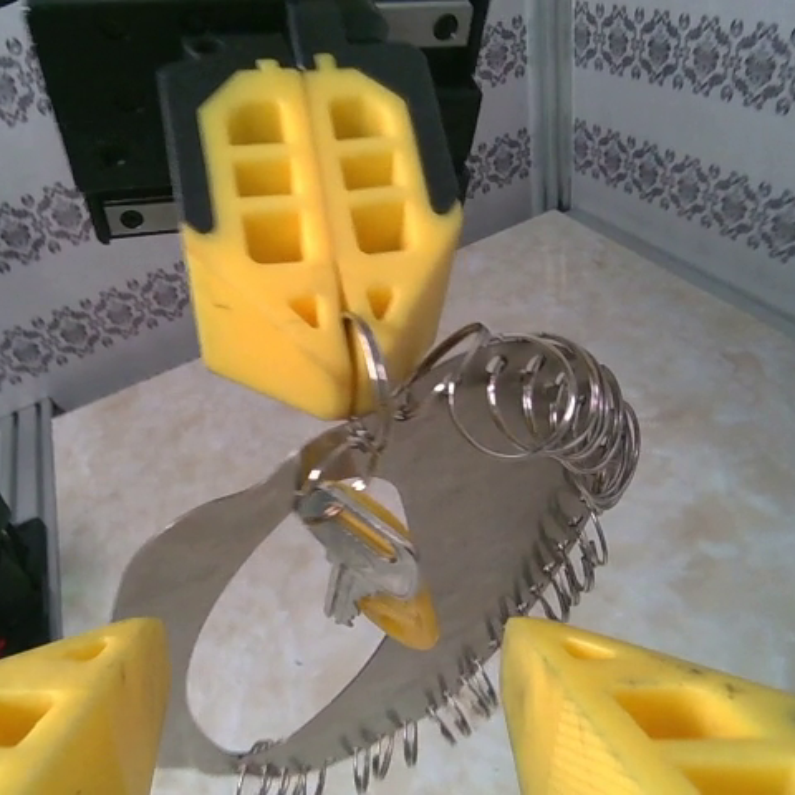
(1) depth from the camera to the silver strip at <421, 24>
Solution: About 15.2 centimetres.
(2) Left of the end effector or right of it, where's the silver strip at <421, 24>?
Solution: Right.
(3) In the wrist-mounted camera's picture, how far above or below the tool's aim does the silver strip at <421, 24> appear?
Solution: Up 8.7 centimetres.
